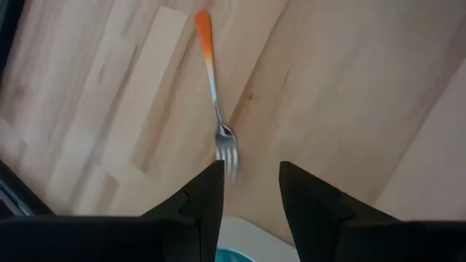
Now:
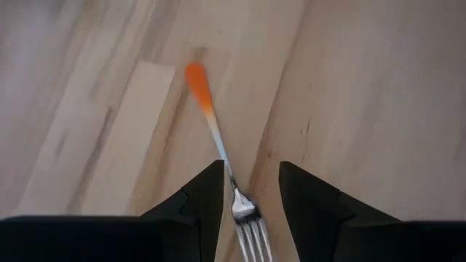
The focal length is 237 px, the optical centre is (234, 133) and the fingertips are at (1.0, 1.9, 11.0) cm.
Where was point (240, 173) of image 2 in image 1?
[225, 108]
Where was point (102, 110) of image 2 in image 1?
[131, 46]
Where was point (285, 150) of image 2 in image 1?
[264, 93]
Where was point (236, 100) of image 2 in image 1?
[231, 47]
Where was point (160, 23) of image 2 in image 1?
out of view
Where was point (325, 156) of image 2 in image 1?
[297, 98]
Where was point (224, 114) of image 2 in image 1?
[220, 59]
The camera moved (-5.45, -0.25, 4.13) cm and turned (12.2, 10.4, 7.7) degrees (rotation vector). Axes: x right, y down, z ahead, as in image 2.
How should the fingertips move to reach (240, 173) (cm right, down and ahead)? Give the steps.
In image 1: (225, 108)
Lens distortion: small
With the camera's turn undone = (225, 108) rotated by (-12.2, -10.4, -7.7) degrees = (181, 163)
Disparity in x = 181 - 240 = -59 px
Pixels from centre = 181 - 234 = -53 px
Depth = (focal length * move right - pixels from centre * move ahead) / disparity = (237 * (-5.45) - (-53) * 4.13) / (-59) = (-1291.65 - (-218.89)) / (-59) = -1072.76 / (-59) = 18.2 cm
Right of the camera = (x - centre x) * depth / focal length = (240 - 234) * 18.2 / 237 = 0.5 cm
Down from the camera = (y - centre y) * depth / focal length = (173 - 133) * 18.2 / 237 = 3.1 cm
Offset = (right, down, depth) - fingertips = (0.5, 3.1, 18.2) - (1.0, 1.9, 11.0) = (-0.5, 1.2, 7.2) cm
Would closing now pinch that exact spot? no
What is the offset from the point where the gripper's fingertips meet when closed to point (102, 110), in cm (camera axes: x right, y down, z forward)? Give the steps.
In image 1: (131, 46)
Lens distortion: small
With the camera's turn undone = (131, 46) rotated by (-12.2, -10.4, -7.7) degrees = (73, 112)
Disparity in x = 73 - 102 = -29 px
Pixels from centre = 73 - 234 = -161 px
Depth = (focal length * move right - pixels from centre * move ahead) / disparity = (237 * (-5.45) - (-161) * 4.13) / (-29) = (-1291.65 - (-664.93)) / (-29) = -626.72 / (-29) = 21.6 cm
Right of the camera: about -12.2 cm
Down from the camera: about -2.0 cm
Offset = (right, down, depth) - fingertips = (-12.2, -2.0, 21.6) - (1.0, 1.9, 11.0) = (-13.2, -3.9, 10.6) cm
Would closing now pinch that exact spot? no
